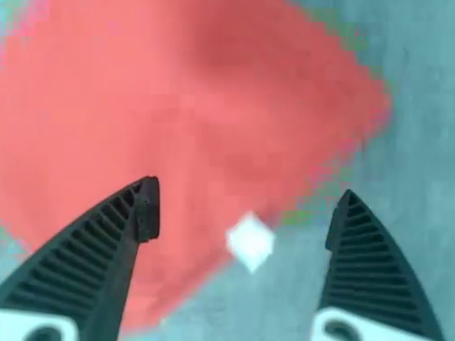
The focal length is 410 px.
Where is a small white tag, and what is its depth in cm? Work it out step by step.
Pixel: (251, 240)
Endpoints: (235, 257), (267, 225)
Span in the image = √((267 − 235)² + (257 − 225)²) = 45 px
Physical span ≈ 2.3 cm
Distance from the camera = focal length × physical span ÷ span in the image = 410 × 2.3 ÷ 45 = 21.0 cm
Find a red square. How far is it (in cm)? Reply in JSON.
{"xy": [161, 105], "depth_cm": 19.8}
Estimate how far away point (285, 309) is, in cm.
20.8
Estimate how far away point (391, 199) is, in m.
0.19
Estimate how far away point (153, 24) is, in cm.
19.3
